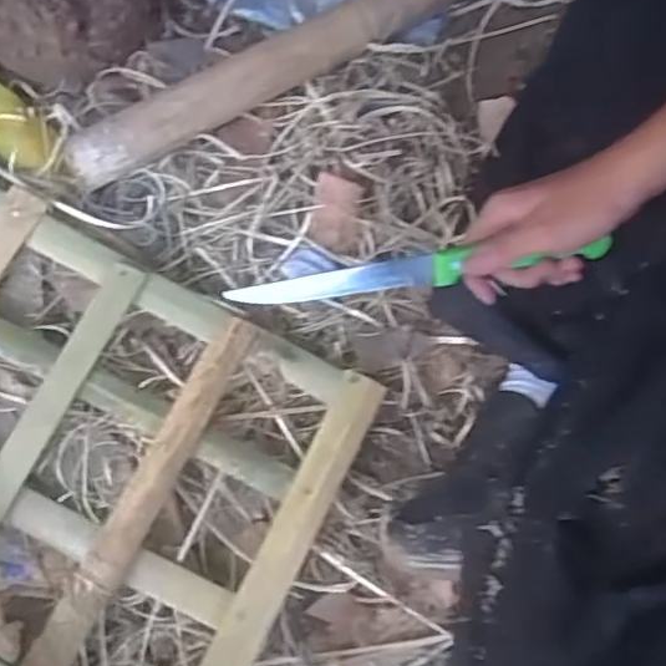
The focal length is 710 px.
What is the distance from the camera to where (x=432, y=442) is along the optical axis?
0.581 m

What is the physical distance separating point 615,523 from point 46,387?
395mm

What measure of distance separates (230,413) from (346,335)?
0.110 meters

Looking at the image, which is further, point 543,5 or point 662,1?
point 543,5

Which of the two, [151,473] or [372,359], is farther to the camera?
[372,359]

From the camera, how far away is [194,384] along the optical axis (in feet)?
1.712

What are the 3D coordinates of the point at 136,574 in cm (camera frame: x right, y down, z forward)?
(-14.1, 17.3, 49.9)

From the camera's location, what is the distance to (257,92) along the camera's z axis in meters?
0.596

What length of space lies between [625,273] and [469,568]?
243 millimetres

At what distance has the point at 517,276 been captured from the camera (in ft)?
1.594

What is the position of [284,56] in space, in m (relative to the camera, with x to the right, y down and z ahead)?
(-0.040, -0.230, 0.591)

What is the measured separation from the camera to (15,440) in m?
0.513

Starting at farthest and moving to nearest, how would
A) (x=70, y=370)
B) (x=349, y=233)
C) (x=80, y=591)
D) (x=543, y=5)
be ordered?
(x=543, y=5), (x=349, y=233), (x=70, y=370), (x=80, y=591)

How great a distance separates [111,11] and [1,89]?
113 millimetres

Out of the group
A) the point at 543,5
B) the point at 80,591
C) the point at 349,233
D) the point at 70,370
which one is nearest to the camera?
the point at 80,591

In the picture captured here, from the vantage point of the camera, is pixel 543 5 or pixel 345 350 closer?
pixel 345 350

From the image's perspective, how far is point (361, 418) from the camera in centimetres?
53.7

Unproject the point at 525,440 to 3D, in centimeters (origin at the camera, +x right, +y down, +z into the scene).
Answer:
(13.4, 7.4, 49.2)

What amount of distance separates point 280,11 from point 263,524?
1.464 ft

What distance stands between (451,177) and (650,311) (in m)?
0.202

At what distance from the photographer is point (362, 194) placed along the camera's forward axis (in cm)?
58.8

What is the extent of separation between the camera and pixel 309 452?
1.728ft

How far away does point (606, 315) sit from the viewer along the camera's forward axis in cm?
51.0
